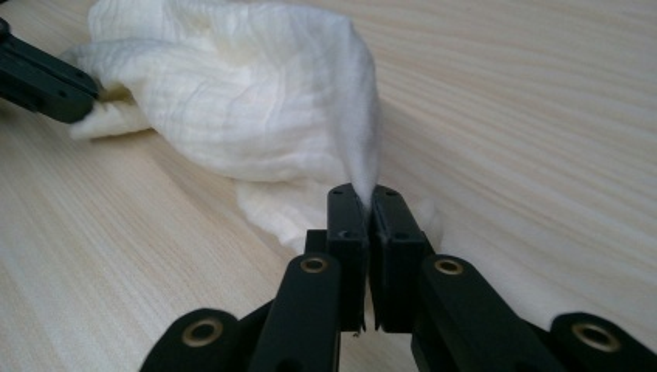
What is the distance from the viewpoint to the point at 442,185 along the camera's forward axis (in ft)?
0.494

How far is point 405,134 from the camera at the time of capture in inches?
6.60

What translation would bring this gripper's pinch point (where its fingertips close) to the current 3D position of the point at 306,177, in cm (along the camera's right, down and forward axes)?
(-1.7, -1.2, 2.3)

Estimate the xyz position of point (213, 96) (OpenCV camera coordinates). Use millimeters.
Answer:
(-49, -39, 145)

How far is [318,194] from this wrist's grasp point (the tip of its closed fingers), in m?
0.025

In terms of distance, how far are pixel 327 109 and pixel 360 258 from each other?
74mm

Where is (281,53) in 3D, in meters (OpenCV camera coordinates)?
(-0.021, -0.061, 0.154)

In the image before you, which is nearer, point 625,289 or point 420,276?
point 420,276

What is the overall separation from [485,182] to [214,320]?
130 millimetres

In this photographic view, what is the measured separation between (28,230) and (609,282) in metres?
0.255

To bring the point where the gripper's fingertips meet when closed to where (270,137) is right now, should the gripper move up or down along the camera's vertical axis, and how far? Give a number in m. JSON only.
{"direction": "up", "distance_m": 0.028}

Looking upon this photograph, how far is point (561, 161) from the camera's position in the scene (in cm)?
15.0

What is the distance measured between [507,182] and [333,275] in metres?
0.114

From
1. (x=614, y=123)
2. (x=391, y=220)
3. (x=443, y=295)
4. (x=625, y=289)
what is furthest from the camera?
(x=614, y=123)

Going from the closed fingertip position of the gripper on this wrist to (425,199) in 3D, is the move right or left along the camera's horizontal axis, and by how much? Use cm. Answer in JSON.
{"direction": "right", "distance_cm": 3.4}

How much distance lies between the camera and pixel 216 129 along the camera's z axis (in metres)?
0.138

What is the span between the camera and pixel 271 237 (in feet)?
0.462

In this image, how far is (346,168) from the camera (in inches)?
4.87

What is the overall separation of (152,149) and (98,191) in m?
0.034

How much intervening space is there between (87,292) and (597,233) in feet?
0.697

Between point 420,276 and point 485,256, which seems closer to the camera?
point 420,276

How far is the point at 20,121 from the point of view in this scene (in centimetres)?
20.8

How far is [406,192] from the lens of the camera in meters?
0.150

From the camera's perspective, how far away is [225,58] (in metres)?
0.167

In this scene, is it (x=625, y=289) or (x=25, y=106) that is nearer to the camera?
(x=625, y=289)

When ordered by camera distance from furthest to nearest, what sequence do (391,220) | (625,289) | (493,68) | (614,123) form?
(493,68), (614,123), (625,289), (391,220)

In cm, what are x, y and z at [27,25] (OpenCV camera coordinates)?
(-24.1, -13.0, 26.9)
